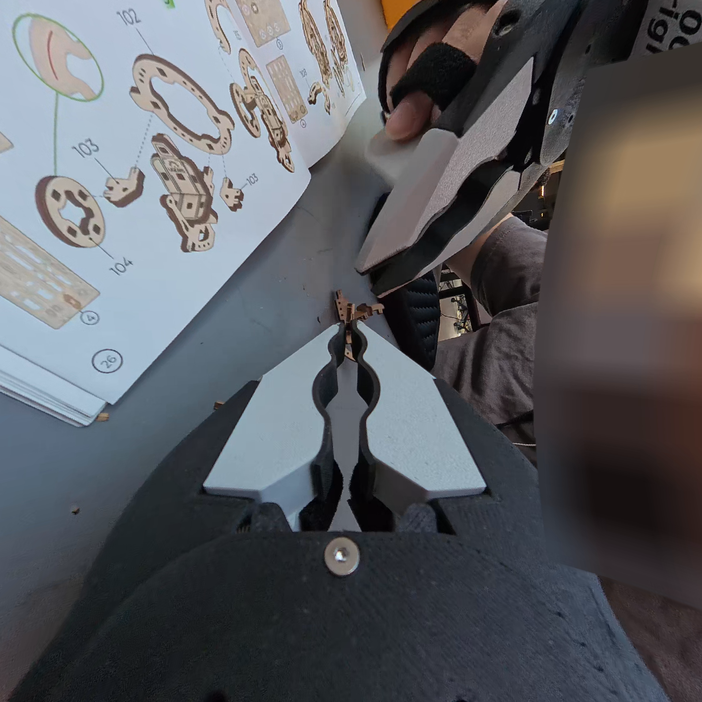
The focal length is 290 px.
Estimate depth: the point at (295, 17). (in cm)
14.8 centimeters.
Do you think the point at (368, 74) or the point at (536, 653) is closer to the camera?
The point at (536, 653).
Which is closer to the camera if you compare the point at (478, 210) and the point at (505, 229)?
The point at (478, 210).
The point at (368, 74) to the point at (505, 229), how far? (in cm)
23.5 centimeters.
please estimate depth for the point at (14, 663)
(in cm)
6.3 centimeters.
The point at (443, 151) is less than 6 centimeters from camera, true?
No.
